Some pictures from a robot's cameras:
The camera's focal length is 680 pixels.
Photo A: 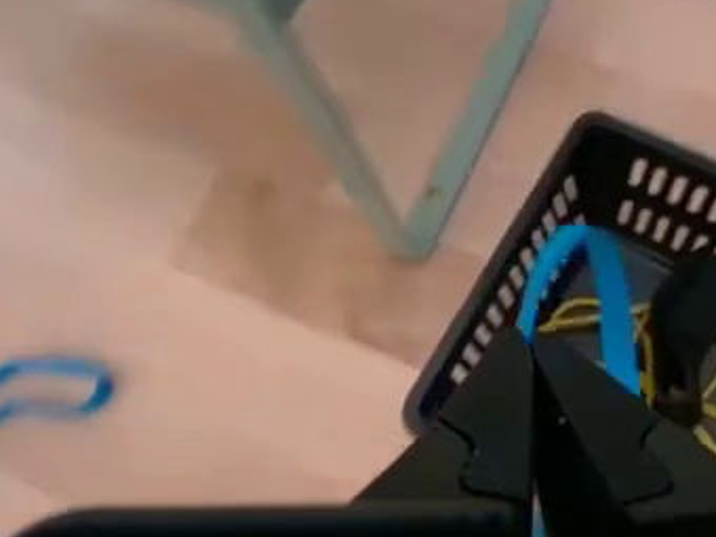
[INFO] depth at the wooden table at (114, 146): 32cm
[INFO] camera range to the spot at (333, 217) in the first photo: 28cm
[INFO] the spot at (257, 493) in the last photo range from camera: 25cm
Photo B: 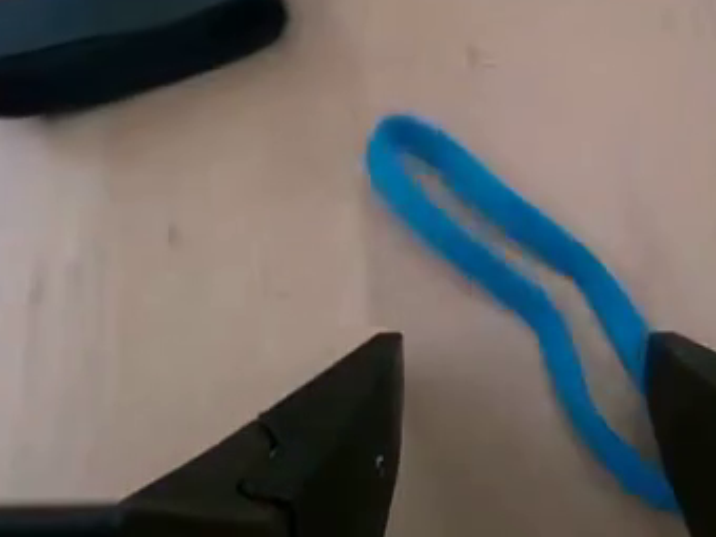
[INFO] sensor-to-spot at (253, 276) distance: 12cm
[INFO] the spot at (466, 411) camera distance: 11cm
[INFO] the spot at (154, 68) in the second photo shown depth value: 13cm
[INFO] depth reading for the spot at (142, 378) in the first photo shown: 28cm
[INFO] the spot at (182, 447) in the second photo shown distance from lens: 12cm
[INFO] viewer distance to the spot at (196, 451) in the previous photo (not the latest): 26cm
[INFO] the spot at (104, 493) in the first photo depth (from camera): 26cm
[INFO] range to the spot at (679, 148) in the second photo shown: 12cm
